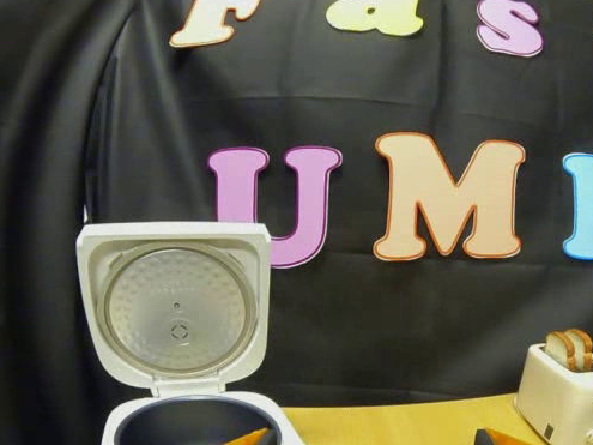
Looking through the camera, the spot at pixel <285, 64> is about 80.5 centimeters away.
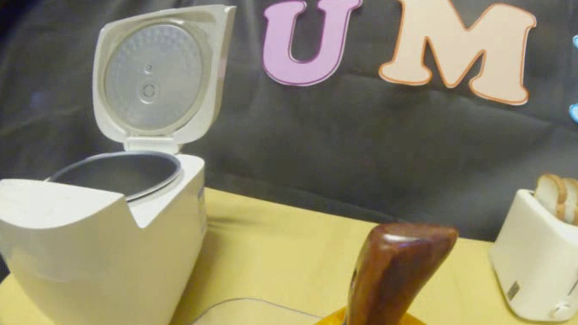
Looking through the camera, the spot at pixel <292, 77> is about 70.2 centimeters away.
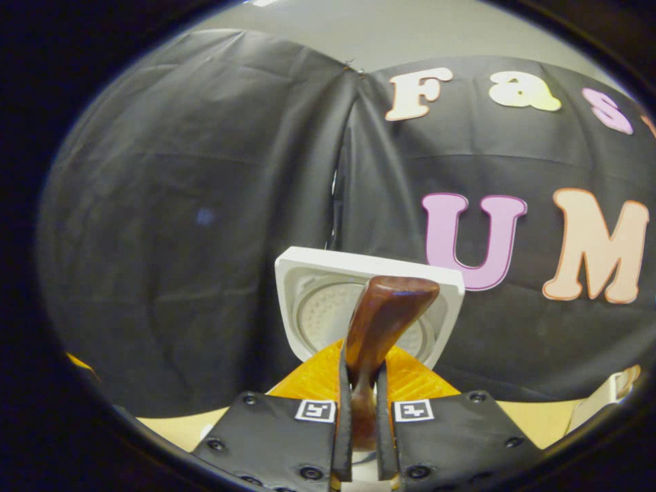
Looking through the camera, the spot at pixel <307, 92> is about 70.5 centimeters away.
